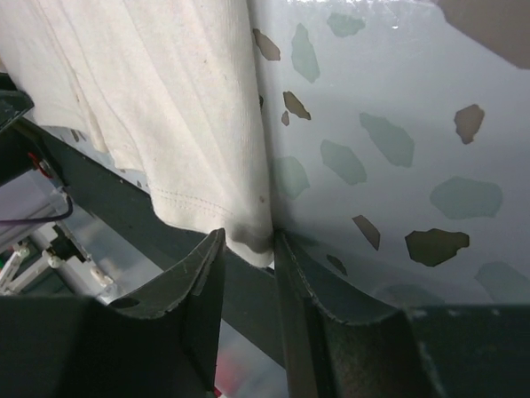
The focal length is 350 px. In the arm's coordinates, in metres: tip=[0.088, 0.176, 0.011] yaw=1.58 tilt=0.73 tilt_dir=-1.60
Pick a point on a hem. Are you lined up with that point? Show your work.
Hem: pixel (194, 210)
Spot straight below the gripper: (249, 234)
Error right in the image ≈ -0.029 m
Error up in the image ≈ -0.004 m
Image right, in the arm's axes = (cos(yaw), sin(yaw)) = (cos(1.58), sin(1.58)) = (-0.009, 1.000)
Image up, in the arm's axes = (-sin(yaw), cos(yaw)) = (-1.000, -0.009)
Move = error right * image right + error up * image up = -0.029 * (-0.009, 1.000) + (-0.004) * (-1.000, -0.009) = (0.004, -0.029) m
Target = tip + move = (0.088, 0.176) + (0.004, -0.029) = (0.092, 0.147) m
Distance to move = sqrt(0.004^2 + (-0.029)^2) = 0.029 m
Lined up (within 0.02 m)? 0.029 >= 0.02, so no
